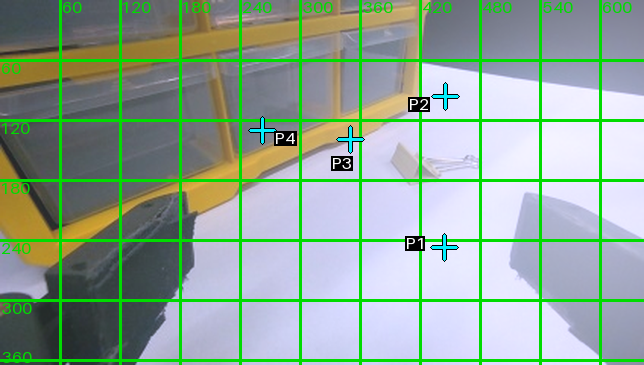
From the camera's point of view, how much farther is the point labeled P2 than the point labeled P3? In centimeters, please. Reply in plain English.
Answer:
12.1 centimetres farther.
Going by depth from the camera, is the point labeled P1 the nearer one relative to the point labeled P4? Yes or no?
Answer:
yes
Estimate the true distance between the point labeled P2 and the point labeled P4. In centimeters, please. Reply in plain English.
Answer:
approx 30.3 centimetres
